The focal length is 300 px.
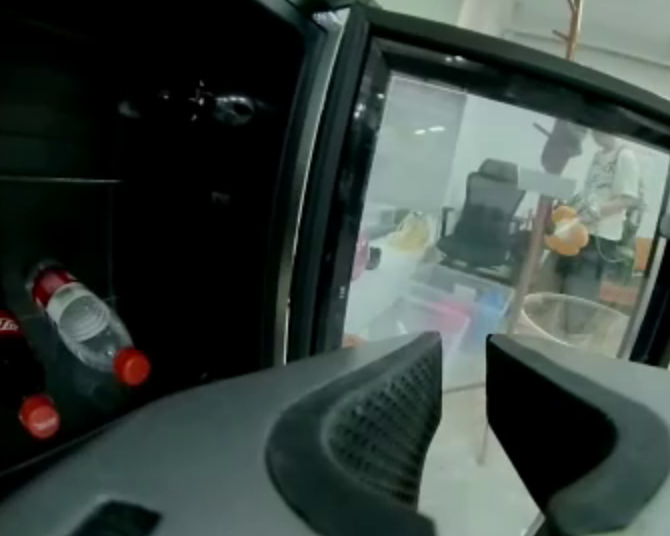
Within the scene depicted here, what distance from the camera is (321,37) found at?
0.716 ft

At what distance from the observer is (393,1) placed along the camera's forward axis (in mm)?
1073

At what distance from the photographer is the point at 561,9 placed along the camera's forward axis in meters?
1.650

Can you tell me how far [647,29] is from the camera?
47.19 inches
